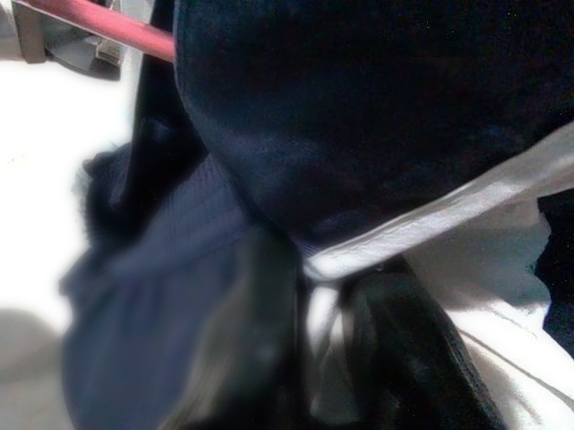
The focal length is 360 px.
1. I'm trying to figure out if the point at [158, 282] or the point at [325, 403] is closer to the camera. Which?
the point at [325, 403]
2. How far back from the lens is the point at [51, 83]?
0.883 m
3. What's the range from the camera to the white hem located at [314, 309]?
0.068 m
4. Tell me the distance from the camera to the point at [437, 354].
0.057 m
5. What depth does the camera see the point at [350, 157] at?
0.059 m
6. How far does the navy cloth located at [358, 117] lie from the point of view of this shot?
0.056 m
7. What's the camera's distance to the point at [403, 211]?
0.062 m
